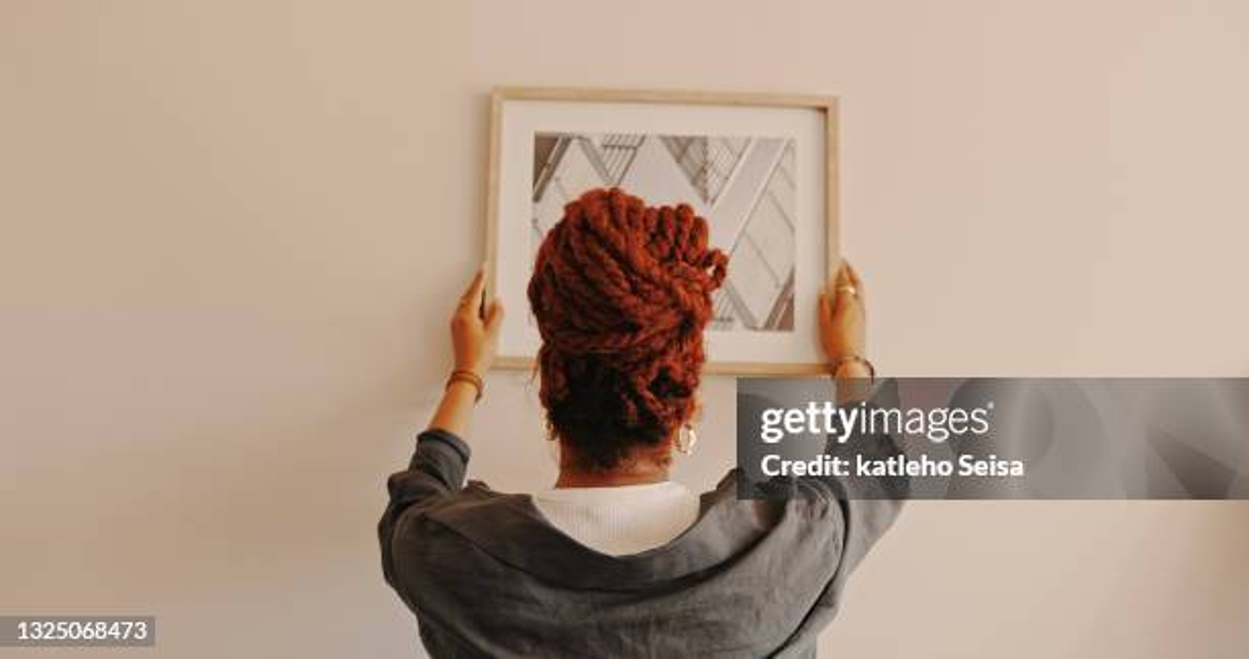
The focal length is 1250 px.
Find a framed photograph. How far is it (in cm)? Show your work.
Position in the image: (674, 166)
Opposite edges: (490, 154), (833, 243)
Apparent size = √((833 - 490)² + (243 - 154)²) = 354 px
Real size ≈ 53.9 cm
Depth = focal length × real size / apparent size = 1250 × 53.9 / 354 = 190.3 cm
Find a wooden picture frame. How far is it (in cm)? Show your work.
Position in the image: (674, 105)
Opposite edges: (490, 162), (837, 239)
Apparent size = √((837 - 490)² + (239 - 162)²) = 355 px
Real size ≈ 54.1 cm
Depth = focal length × real size / apparent size = 1250 × 54.1 / 355 = 190.5 cm
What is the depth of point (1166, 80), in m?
1.949
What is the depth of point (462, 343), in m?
1.821
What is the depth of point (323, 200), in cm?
190.3
